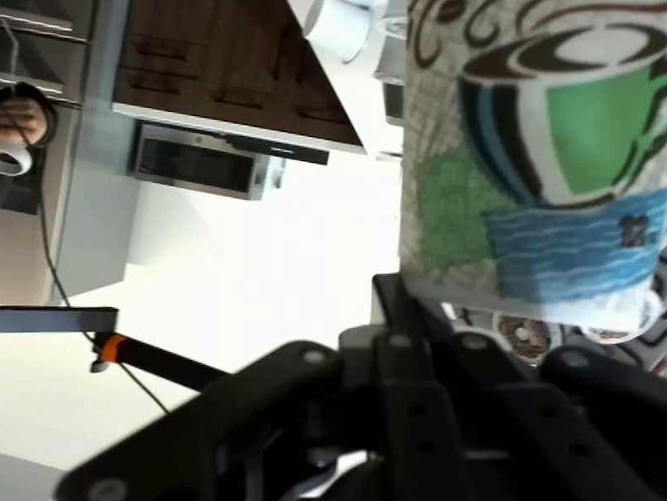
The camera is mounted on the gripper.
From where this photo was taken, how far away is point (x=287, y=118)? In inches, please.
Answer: Its depth is about 106.1 in.
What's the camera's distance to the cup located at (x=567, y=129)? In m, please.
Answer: Somewhere near 0.114 m.
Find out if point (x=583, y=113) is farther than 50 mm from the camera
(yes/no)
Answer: Yes
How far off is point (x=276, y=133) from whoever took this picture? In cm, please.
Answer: Maybe 271.8 cm.
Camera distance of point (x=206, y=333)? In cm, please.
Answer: Maybe 345.7 cm.
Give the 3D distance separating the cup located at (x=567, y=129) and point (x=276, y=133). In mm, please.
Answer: roughly 2669 mm
